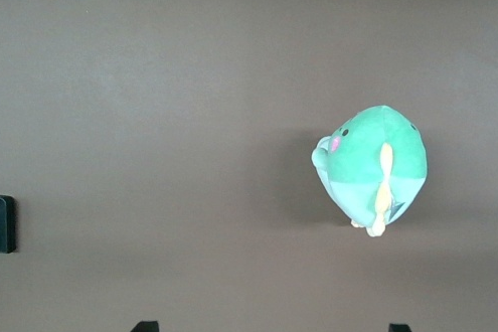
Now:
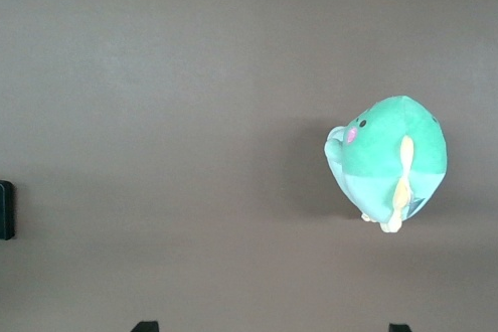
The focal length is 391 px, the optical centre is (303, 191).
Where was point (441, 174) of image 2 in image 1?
[421, 179]
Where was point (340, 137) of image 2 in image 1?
[326, 146]
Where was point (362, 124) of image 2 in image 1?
[345, 133]
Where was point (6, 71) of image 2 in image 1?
[8, 91]
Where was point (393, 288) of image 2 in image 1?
[385, 292]
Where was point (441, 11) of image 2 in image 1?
[421, 24]
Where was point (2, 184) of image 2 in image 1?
[4, 199]
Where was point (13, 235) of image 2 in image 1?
[15, 249]
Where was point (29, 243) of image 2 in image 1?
[30, 256]
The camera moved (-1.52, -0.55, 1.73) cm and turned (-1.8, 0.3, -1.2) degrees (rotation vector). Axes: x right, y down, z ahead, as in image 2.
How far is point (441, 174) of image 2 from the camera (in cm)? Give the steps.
Match in image 1: (421, 179)
Lens distortion: small
With the camera's turn undone = (421, 179) rotated by (1.8, -0.3, 1.2) degrees = (419, 169)
Shift in x = 419 - 441 = -22 px
Pixels from centre = 419 - 303 = 116 px
Depth = (focal length * move right - pixels from centre * move ahead) / shift = (391 * (-1.52) - 116 * 1.73) / (-22) = (-594.32 - 200.68) / (-22) = -795 / (-22) = 36.1 cm
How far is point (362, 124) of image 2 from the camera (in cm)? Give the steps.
Match in image 1: (345, 133)
Lens distortion: small
With the camera's turn undone = (345, 133) rotated by (1.8, -0.3, 1.2) degrees = (344, 121)
Shift in x = 344 - 362 = -18 px
Pixels from centre = 344 - 303 = 41 px
Depth = (focal length * move right - pixels from centre * move ahead) / shift = (391 * (-1.52) - 41 * 1.73) / (-18) = (-594.32 - 70.93) / (-18) = -665.25 / (-18) = 37.0 cm
